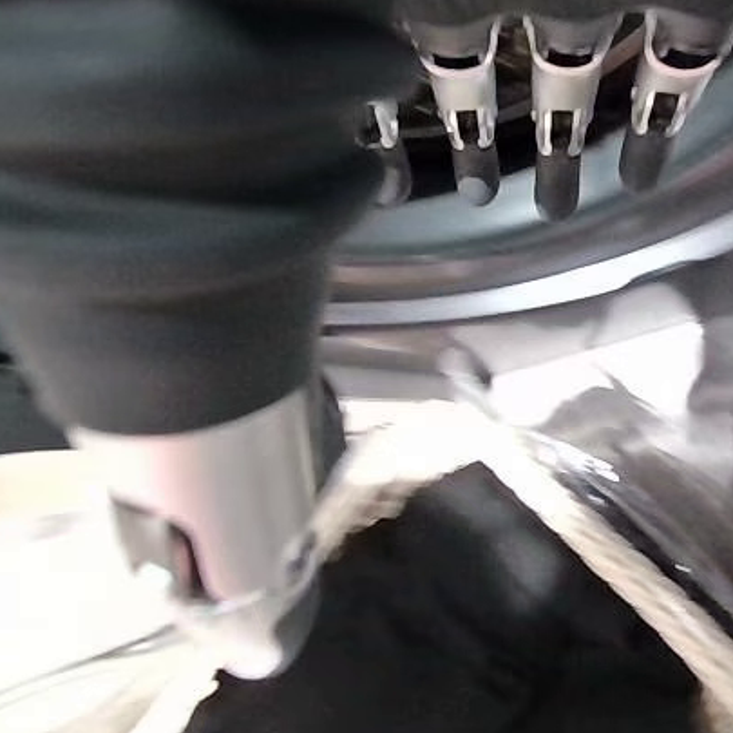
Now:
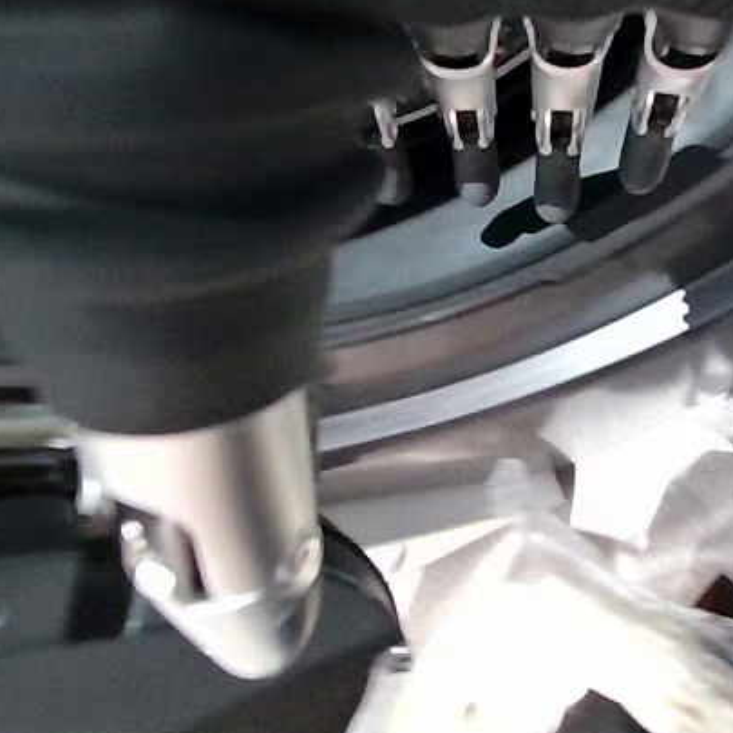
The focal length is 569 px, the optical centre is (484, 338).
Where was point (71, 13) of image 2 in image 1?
on the gripper
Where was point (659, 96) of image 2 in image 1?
on the gripper
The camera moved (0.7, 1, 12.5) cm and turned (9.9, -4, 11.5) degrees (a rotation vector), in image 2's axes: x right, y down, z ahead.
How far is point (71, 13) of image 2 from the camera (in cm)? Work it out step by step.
Same point in image 1: it moves with the camera, so can't triangulate
Depth by eye ≈ 3.9 cm
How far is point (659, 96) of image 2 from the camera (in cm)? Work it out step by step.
Same point in image 1: it moves with the camera, so can't triangulate
Depth by eye ≈ 12.5 cm
